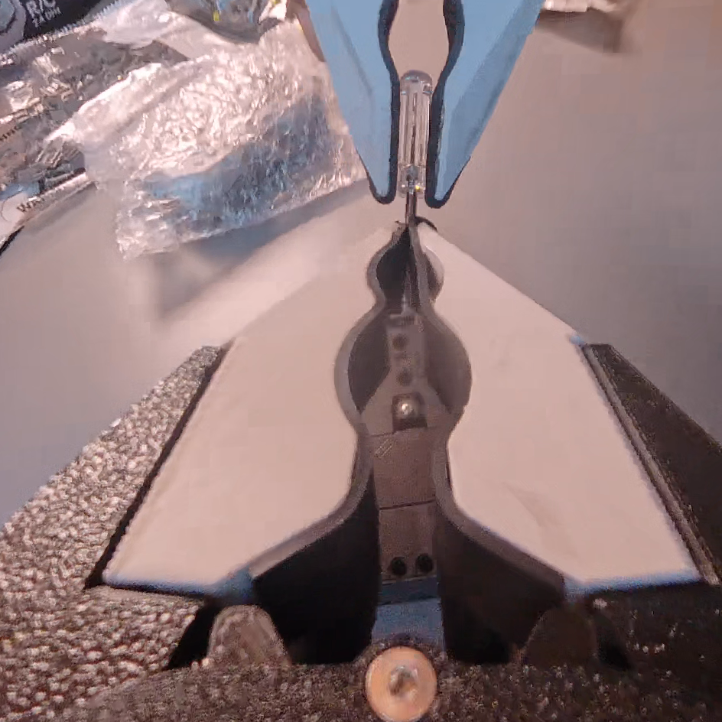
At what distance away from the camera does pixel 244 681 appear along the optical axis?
0.057 metres

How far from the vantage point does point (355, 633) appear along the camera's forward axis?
8.03 inches

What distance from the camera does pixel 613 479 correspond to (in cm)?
7.5

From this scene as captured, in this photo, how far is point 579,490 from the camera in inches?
2.90

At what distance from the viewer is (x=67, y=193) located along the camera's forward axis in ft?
1.104

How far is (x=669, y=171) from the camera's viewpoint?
0.289 metres

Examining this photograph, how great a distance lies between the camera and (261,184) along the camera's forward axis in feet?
0.996

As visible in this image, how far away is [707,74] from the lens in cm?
32.4

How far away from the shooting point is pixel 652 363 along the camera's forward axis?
237mm
